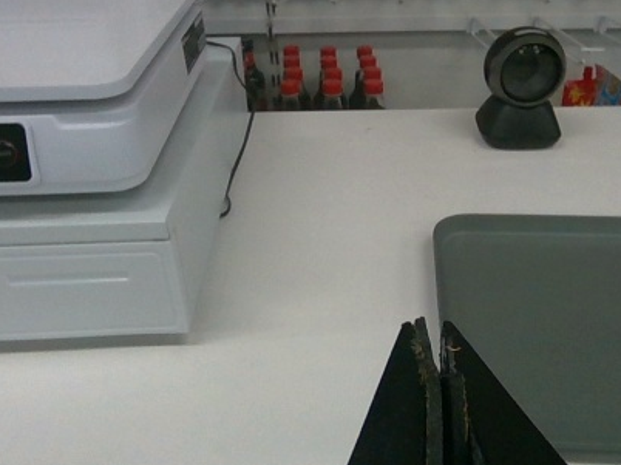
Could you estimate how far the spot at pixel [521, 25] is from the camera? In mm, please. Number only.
1177
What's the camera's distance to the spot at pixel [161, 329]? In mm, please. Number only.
449
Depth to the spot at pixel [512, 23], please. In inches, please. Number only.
46.3
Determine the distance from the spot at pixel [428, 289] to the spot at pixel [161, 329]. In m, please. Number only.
0.206
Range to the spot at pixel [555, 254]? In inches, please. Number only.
20.7
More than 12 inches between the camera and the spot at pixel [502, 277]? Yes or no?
yes
